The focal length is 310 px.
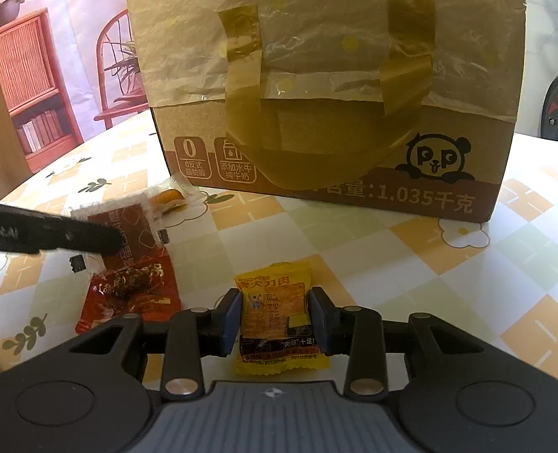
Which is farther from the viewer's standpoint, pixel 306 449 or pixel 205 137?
pixel 205 137

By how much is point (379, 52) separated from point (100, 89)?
1012 mm

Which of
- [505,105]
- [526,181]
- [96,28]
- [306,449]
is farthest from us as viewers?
[96,28]

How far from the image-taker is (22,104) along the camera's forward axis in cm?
68.0

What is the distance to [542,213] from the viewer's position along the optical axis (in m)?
0.199

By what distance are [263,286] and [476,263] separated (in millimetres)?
139

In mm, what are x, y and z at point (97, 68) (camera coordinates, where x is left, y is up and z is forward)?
(593, 516, 811)

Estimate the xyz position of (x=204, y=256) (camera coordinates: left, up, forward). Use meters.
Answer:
(0.052, -0.021, 0.214)

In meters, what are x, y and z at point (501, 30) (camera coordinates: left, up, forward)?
(-0.128, 0.111, 0.119)

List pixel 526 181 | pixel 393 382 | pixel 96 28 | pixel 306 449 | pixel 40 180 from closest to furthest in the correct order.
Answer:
pixel 306 449 < pixel 393 382 < pixel 526 181 < pixel 40 180 < pixel 96 28

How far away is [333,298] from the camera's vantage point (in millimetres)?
173

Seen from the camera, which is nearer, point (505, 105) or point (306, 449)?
point (306, 449)

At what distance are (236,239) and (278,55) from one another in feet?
0.431

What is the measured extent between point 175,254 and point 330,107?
148mm

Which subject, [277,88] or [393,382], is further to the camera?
[277,88]

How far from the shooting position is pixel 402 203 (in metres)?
0.218

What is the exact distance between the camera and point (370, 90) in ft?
0.567

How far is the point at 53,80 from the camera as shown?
2.361 ft

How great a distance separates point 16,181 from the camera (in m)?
0.819

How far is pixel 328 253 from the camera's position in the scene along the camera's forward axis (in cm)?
20.3

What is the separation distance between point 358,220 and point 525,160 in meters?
0.241

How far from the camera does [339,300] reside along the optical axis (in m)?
0.172

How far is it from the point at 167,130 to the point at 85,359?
243 millimetres
